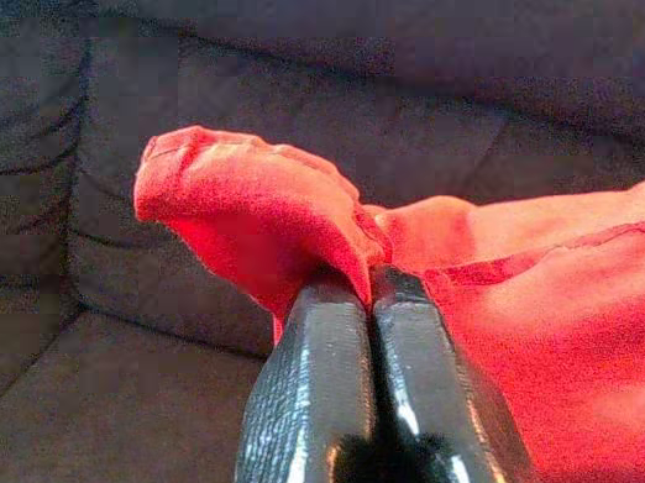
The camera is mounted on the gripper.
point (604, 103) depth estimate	0.43 metres
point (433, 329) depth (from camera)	0.07 metres
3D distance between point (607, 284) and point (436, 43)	0.36 metres
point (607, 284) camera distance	0.11 metres
